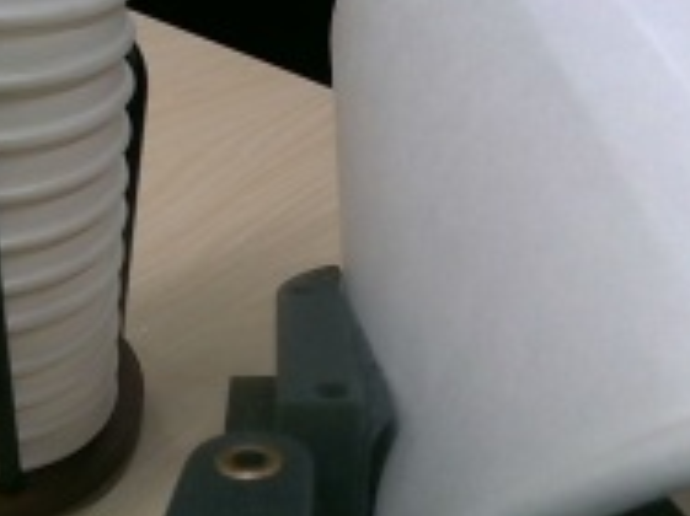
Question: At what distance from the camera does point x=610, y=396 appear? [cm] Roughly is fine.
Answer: 6cm

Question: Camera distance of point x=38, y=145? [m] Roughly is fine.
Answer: 0.18m

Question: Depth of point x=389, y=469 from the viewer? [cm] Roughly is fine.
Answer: 8cm

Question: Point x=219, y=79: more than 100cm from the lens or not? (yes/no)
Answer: no

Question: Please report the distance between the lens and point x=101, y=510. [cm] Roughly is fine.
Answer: 24cm

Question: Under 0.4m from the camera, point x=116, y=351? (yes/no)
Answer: yes

